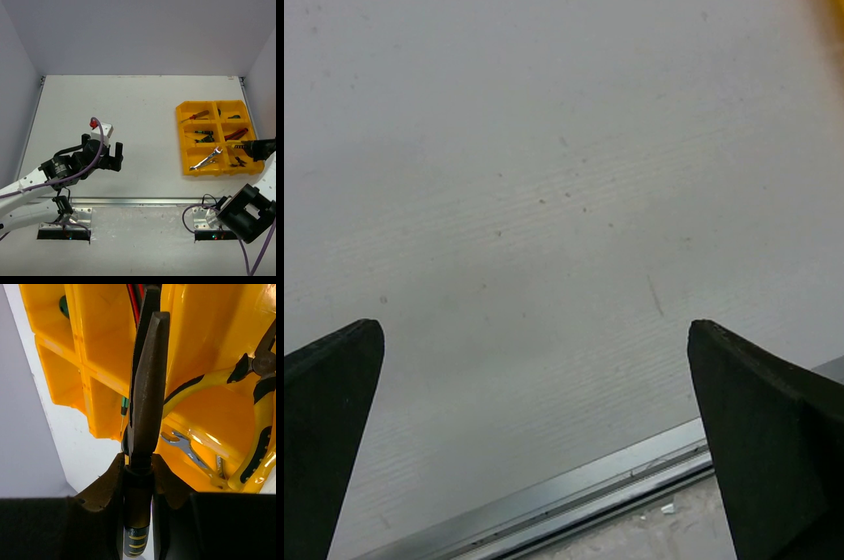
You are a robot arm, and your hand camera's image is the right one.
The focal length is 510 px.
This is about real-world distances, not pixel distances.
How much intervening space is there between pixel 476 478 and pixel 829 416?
0.929 feet

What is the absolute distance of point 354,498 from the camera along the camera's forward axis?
0.310 m

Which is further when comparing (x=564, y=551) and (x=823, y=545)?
(x=564, y=551)

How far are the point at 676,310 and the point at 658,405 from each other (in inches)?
2.56

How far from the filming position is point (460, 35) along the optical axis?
13.45 inches

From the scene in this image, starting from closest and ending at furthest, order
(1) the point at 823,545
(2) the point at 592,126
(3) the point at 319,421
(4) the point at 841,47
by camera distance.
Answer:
(1) the point at 823,545, (3) the point at 319,421, (2) the point at 592,126, (4) the point at 841,47

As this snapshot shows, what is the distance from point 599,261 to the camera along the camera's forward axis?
344 mm

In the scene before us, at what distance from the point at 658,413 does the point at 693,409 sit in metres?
0.024

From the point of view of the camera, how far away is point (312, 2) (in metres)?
0.328

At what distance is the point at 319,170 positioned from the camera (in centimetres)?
32.1

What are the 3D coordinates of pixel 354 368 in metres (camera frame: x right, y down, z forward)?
(-0.053, 0.023, 0.129)

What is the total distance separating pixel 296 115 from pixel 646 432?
30.8 centimetres

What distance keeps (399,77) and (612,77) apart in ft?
0.476

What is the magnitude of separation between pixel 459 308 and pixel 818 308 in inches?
9.92

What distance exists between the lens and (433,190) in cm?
33.1

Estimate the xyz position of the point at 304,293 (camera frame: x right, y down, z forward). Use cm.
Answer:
(-16.3, 0.8, 31.4)

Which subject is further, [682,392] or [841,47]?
[841,47]

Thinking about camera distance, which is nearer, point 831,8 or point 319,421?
point 319,421

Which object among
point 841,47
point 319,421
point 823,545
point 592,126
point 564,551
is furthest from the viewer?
point 841,47

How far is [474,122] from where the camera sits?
1.111 feet

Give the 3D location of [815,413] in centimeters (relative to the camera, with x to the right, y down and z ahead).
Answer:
(3.9, 2.1, 8.0)

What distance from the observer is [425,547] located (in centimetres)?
31.5

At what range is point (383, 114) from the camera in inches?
12.99
